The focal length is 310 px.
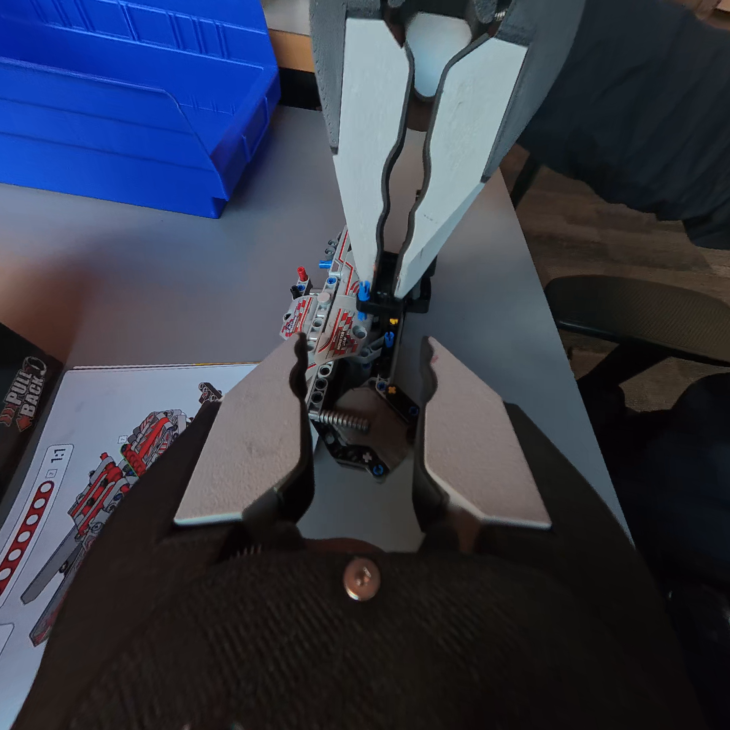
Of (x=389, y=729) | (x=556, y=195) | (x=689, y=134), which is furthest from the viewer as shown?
(x=556, y=195)

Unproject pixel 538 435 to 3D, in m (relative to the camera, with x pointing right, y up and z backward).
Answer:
(0.046, -0.019, -0.081)

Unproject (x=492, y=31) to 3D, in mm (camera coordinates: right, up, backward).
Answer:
(46, 120, -110)

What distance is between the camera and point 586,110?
0.21m

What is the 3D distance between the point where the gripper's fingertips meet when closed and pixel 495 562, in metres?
0.11

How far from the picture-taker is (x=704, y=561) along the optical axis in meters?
0.18

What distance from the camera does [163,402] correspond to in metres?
0.20

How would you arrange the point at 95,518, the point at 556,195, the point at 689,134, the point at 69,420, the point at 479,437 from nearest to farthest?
the point at 479,437
the point at 95,518
the point at 69,420
the point at 689,134
the point at 556,195

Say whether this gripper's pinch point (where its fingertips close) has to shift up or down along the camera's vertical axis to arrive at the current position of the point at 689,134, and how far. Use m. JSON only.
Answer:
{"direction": "up", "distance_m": 0.145}

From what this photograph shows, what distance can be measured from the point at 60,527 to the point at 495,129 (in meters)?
0.28

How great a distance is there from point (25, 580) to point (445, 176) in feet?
0.87

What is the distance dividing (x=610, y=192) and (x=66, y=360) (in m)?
0.44

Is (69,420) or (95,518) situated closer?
(95,518)

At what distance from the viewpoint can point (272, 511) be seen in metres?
0.07

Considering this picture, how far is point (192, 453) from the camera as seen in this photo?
0.08 m

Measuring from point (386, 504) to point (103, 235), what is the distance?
12.48 inches

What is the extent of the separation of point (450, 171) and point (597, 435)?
307 mm

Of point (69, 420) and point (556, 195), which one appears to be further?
point (556, 195)

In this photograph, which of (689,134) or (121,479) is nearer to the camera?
(121,479)

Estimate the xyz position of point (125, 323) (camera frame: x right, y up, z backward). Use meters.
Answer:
(-0.176, 0.031, -0.225)

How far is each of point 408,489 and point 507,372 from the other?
0.408ft

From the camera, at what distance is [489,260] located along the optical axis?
0.31 metres

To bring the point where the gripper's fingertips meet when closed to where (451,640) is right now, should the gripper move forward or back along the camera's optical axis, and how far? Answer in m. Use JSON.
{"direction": "back", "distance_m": 0.109}

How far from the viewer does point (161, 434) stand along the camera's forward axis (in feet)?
0.63

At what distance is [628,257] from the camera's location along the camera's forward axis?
1.46 meters

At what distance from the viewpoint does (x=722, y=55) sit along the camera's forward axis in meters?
0.19

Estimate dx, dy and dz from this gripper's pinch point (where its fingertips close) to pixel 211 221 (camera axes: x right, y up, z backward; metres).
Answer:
(-0.143, 0.118, -0.133)
